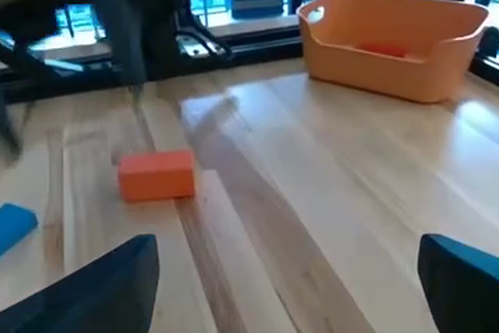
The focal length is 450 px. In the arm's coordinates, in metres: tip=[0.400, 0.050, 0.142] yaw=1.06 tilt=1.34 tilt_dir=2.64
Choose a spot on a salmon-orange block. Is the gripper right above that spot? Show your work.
Salmon-orange block: pixel (157, 175)
Where the gripper would land: below the image
Error right in the image: about -0.094 m
Error up in the image: about 0.219 m
Image right, in the arm's axes = (cos(yaw), sin(yaw)) = (cos(1.06), sin(1.06)) = (0.489, 0.872)
Image up, in the arm's axes = (-sin(yaw), cos(yaw)) = (-0.872, 0.489)
Move = error right * image right + error up * image up = -0.094 * (0.489, 0.872) + 0.219 * (-0.872, 0.489) = (-0.237, 0.025) m
Goal = tip + move = (0.400, 0.050) + (-0.237, 0.025) = (0.163, 0.075) m
Length of the move = sqrt((-0.237)^2 + 0.025^2) = 0.238 m
Lined up (within 0.02 m)? 0.238 >= 0.02, so no
